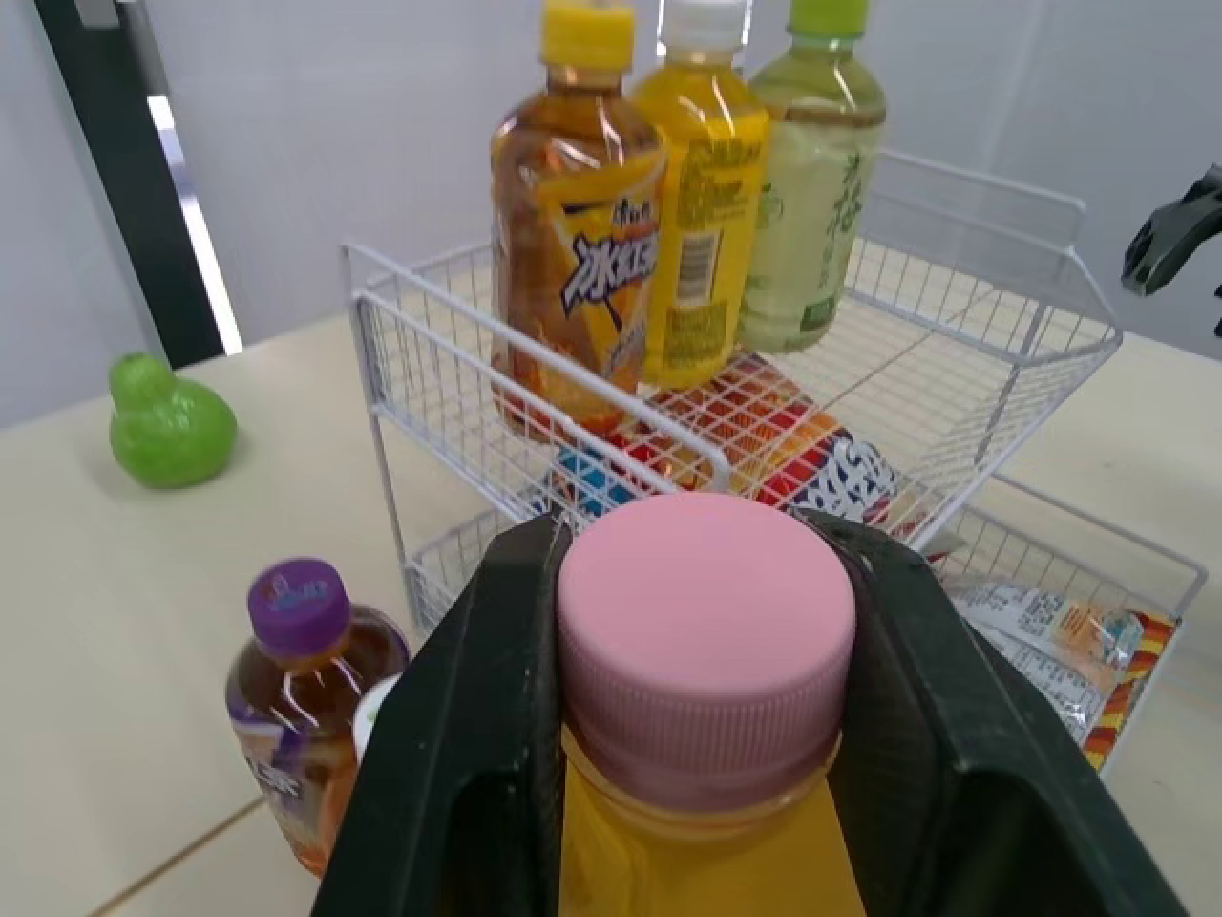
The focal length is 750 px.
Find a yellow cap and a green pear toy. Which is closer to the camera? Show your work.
Yellow cap: at (587, 33), depth ≈ 21.8 cm
Green pear toy: at (172, 425), depth ≈ 47.4 cm
Compare the depths: 21.8 < 47.4
Closer to the camera: yellow cap
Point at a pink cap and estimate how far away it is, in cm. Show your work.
Pixel: (707, 606)
Edge pixels: (706, 493), (706, 810)
Size in pixels = 810 − 493 = 317 px
Real size ≈ 3.4 cm
Distance = focal length × real size / size in pixels = 750 × 3.4 / 317 = 8.0 cm
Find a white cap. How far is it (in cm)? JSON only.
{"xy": [697, 37], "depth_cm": 25.8}
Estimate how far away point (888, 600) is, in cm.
7.3
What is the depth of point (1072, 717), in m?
0.327
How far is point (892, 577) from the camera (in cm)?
7.6
